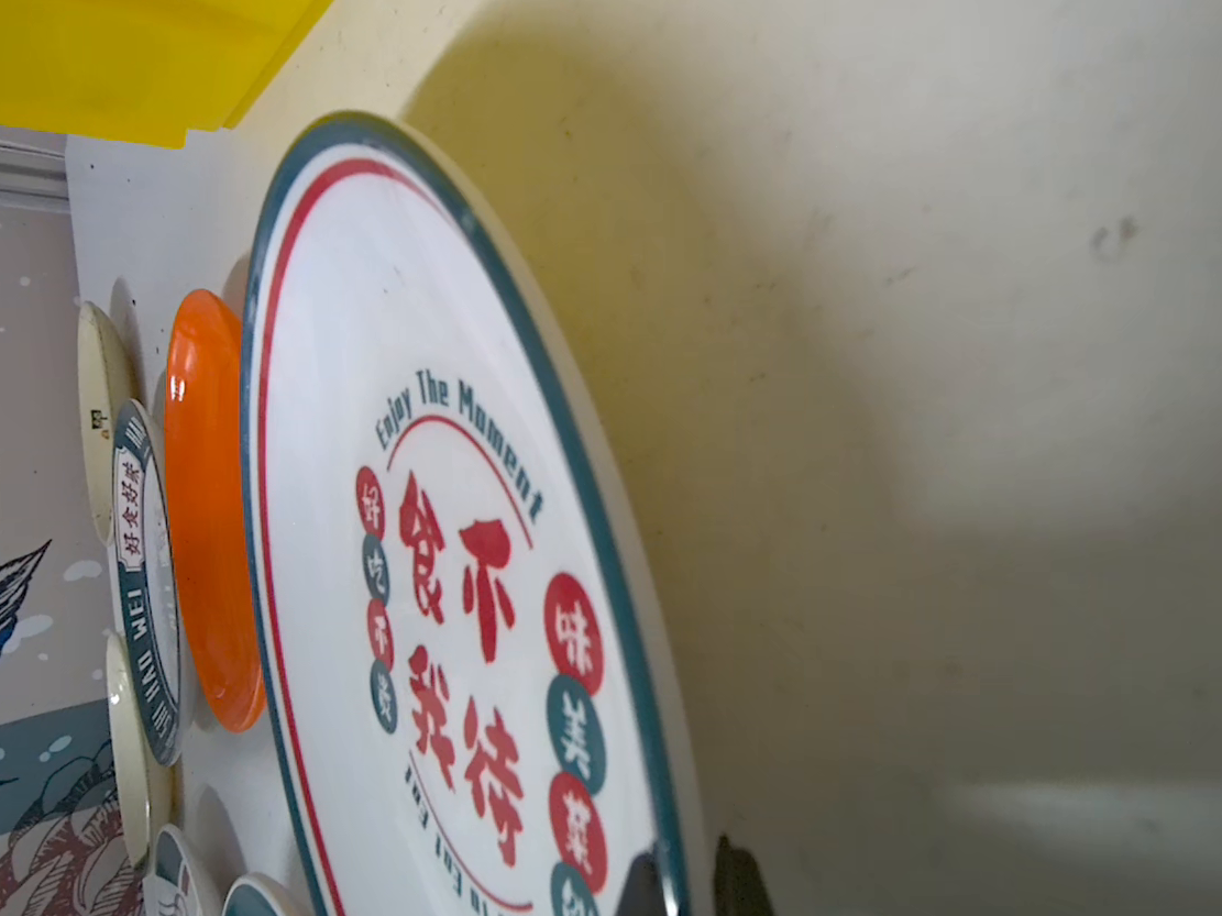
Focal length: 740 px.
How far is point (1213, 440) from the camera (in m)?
0.066
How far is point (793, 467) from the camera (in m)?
0.100
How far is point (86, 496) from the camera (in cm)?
70.1
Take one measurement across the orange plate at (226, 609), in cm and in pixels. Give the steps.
True size ≈ 15.5 cm
Edges: (196, 290), (223, 725)
Size in the image = √((223 − 196)² + (725 − 290)²) = 436 px
